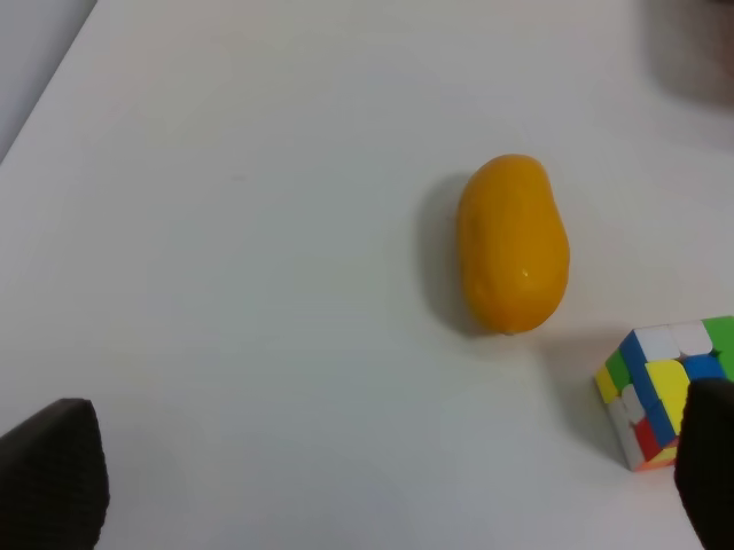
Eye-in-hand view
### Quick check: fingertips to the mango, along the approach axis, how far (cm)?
18.4 cm in the pointing direction.

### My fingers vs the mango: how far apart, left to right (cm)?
Approximately 6.3 cm right.

